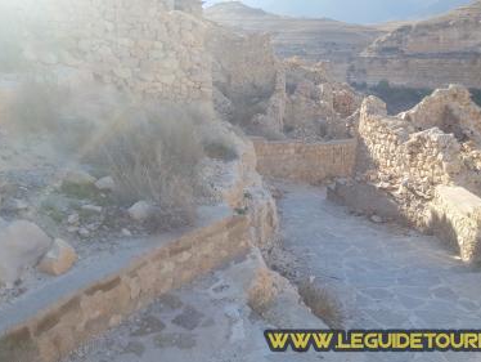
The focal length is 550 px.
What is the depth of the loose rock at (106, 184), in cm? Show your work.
Edge pixels: (94, 183), (115, 183)
Actual size ≈ 16.9 cm
Size in the image = 115 - 94 = 21 px
Depth = focal length · actual size / size in the image = 550 · 16.9 / 21 = 442.6 cm
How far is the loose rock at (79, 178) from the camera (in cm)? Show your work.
Edge pixels: (64, 175), (95, 180)
Actual size ≈ 25.5 cm
Size in the image = √((95 - 64)² + (180 - 175)²) = 31 px
Depth = focal length · actual size / size in the image = 550 · 25.5 / 31 = 452.4 cm
